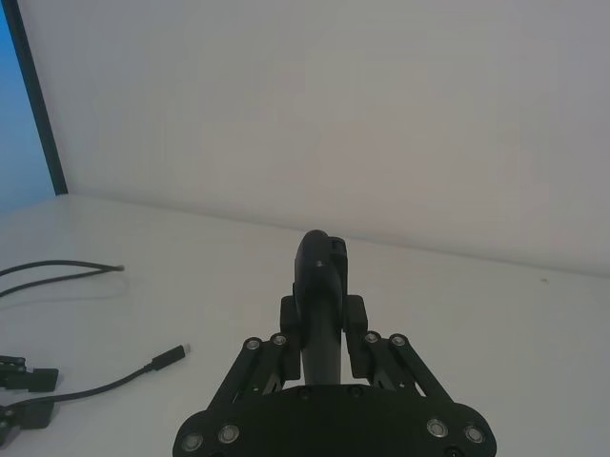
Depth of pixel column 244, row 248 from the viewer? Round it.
0.54 meters
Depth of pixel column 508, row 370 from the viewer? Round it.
0.34 meters
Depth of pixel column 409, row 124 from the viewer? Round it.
0.50 meters
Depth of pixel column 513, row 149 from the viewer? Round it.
0.47 meters
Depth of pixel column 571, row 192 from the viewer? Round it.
0.47 meters
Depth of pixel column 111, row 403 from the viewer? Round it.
0.30 meters
